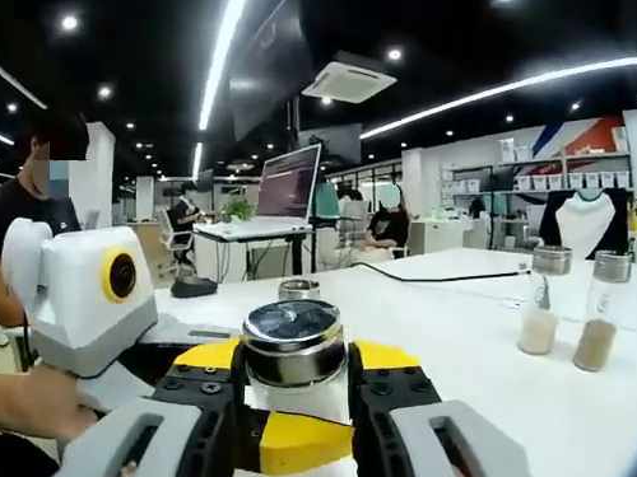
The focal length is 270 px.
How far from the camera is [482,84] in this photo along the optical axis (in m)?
3.14

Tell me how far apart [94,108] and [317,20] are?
12.439 feet

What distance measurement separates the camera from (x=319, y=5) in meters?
1.82

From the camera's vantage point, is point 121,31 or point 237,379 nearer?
point 237,379

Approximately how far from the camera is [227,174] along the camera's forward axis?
5.14 m

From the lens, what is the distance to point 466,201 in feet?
16.74

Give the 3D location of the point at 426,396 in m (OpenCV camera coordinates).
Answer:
(0.032, 0.046, 0.064)

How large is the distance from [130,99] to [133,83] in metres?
0.54

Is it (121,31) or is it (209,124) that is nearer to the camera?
(121,31)

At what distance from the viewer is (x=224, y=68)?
279.8cm

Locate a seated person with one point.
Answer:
(26, 204)

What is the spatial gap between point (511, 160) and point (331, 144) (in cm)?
412.9

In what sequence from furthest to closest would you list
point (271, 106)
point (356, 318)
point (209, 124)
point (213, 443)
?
1. point (209, 124)
2. point (271, 106)
3. point (356, 318)
4. point (213, 443)

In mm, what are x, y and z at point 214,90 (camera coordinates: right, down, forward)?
(-1352, -1958, 2993)

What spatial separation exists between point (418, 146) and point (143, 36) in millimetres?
5825

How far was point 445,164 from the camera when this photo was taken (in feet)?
17.62

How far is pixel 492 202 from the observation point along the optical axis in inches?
122.04

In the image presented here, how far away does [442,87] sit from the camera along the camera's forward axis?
341.7 centimetres
